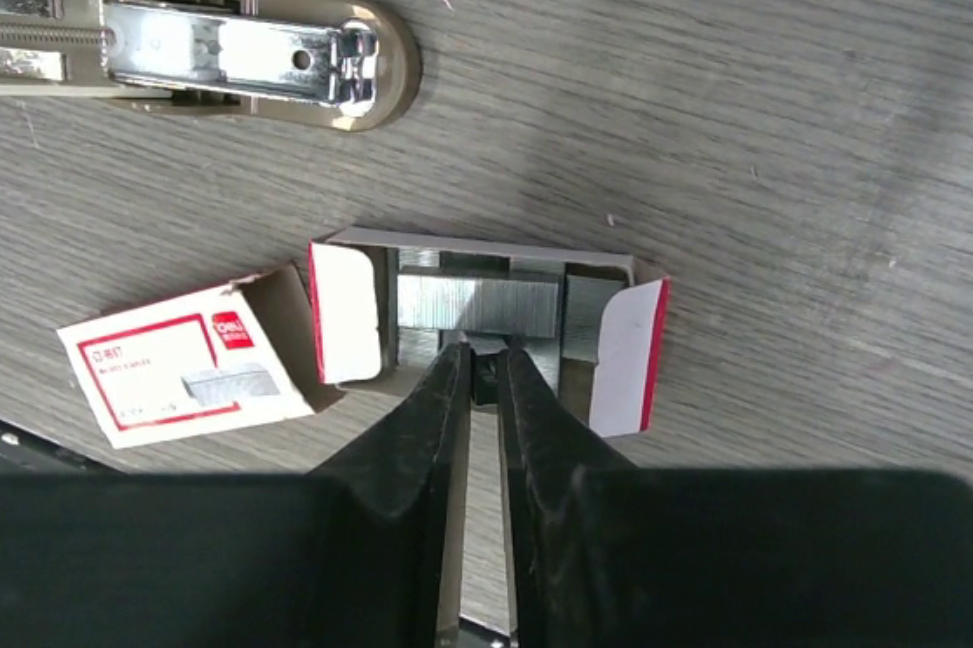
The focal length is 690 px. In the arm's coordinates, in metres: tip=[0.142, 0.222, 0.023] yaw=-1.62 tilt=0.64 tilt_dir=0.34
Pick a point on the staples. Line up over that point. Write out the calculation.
Staples: at (478, 300)
Where the gripper would land: (502, 338)
Offset right in the picture ≈ -0.003 m
Offset up in the picture ≈ 0.013 m
Picture right, in the arm's axes = (cos(yaw), sin(yaw)) = (cos(-1.62), sin(-1.62)) = (-0.049, -0.999)
Picture up, in the arm's axes = (-sin(yaw), cos(yaw)) = (0.999, -0.049)
Move = offset right * picture right + offset up * picture up = -0.003 * (-0.049, -0.999) + 0.013 * (0.999, -0.049) = (0.013, 0.002) m
New position = tip + move = (0.142, 0.222) + (0.013, 0.002) = (0.155, 0.224) m
Distance to move = sqrt(0.013^2 + 0.002^2) = 0.013 m
Already lined up (within 0.02 m)? 0.013 < 0.02, so yes
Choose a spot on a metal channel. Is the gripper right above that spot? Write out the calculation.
Metal channel: at (190, 47)
Where the gripper would land: (502, 338)
Offset right in the picture ≈ -0.061 m
Offset up in the picture ≈ 0.066 m
Picture right, in the arm's axes = (cos(yaw), sin(yaw)) = (cos(-1.62), sin(-1.62)) = (-0.049, -0.999)
Picture up, in the arm's axes = (-sin(yaw), cos(yaw)) = (0.999, -0.049)
Move = offset right * picture right + offset up * picture up = -0.061 * (-0.049, -0.999) + 0.066 * (0.999, -0.049) = (0.069, 0.058) m
New position = tip + move = (0.142, 0.222) + (0.069, 0.058) = (0.211, 0.280) m
Distance to move = sqrt(0.069^2 + 0.058^2) = 0.090 m
Lined up (within 0.02 m)? 0.090 >= 0.02, so no
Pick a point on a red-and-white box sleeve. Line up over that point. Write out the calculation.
Red-and-white box sleeve: at (182, 361)
Where the gripper would land: (502, 338)
Offset right in the picture ≈ -0.079 m
Offset up in the picture ≈ -0.008 m
Picture right, in the arm's axes = (cos(yaw), sin(yaw)) = (cos(-1.62), sin(-1.62)) = (-0.049, -0.999)
Picture up, in the arm's axes = (-sin(yaw), cos(yaw)) = (0.999, -0.049)
Move = offset right * picture right + offset up * picture up = -0.079 * (-0.049, -0.999) + (-0.008) * (0.999, -0.049) = (-0.004, 0.079) m
New position = tip + move = (0.142, 0.222) + (-0.004, 0.079) = (0.138, 0.301) m
Distance to move = sqrt((-0.004)^2 + 0.079^2) = 0.079 m
Already lined up (within 0.02 m)? 0.079 >= 0.02, so no
